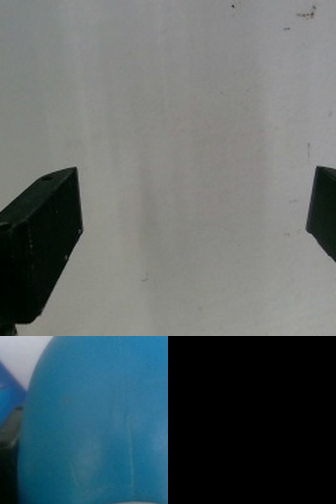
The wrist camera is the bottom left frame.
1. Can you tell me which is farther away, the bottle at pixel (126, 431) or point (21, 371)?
point (21, 371)
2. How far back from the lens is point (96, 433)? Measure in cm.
roughly 6.8 cm
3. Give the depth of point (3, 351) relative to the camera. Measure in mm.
roughly 357 mm
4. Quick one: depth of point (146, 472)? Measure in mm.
roughly 63 mm
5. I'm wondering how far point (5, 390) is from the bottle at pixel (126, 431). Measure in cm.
roughly 26.6 cm
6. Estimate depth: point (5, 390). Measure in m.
roughly 0.310 m
